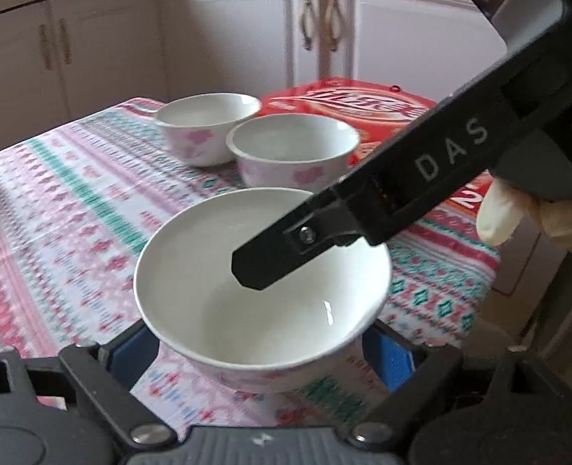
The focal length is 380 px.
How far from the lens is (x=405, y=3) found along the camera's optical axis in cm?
61.8

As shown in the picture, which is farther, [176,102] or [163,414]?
[176,102]

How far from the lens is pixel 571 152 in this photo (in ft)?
0.34

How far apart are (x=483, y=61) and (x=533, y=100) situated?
663 mm

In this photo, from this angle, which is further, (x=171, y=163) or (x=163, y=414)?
(x=171, y=163)

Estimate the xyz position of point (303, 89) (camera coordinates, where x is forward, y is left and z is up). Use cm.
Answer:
(61.7, -3.3, 24.5)

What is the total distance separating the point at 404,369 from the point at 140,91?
49.36 inches

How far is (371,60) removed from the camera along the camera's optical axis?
737 millimetres

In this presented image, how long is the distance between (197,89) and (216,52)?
6.77 inches

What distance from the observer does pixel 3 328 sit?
0.650 ft

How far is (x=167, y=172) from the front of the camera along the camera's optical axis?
0.36 metres

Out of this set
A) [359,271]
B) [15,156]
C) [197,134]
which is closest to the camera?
[359,271]

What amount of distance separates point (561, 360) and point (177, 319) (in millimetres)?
659

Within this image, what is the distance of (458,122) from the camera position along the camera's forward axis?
0.08m

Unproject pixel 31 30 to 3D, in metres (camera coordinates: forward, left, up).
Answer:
(0.743, 0.684, 0.557)

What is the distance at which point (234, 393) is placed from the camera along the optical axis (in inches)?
7.02

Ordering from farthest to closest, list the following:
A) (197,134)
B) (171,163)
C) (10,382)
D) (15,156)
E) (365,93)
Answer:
(365,93)
(15,156)
(171,163)
(197,134)
(10,382)

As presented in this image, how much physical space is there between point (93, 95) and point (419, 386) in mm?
1202

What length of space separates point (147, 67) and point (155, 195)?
99.0 cm

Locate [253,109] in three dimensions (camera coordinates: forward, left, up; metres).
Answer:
(0.373, 0.032, 0.126)

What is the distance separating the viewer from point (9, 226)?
11.39 inches

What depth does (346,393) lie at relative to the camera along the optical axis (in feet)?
0.58

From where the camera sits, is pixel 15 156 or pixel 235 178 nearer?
pixel 235 178
